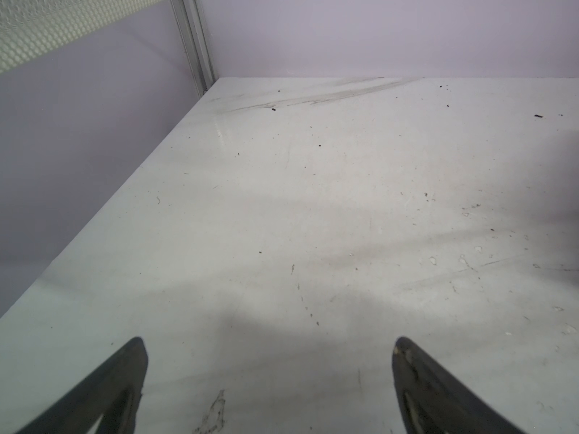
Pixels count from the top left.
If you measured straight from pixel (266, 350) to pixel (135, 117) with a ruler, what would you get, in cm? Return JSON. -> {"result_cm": 31.7}
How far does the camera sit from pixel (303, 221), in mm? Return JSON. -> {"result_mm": 204}
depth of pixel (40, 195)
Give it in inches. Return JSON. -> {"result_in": 8.5}
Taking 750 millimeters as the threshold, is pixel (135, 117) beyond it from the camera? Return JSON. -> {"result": false}
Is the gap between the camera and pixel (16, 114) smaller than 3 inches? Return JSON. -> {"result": false}
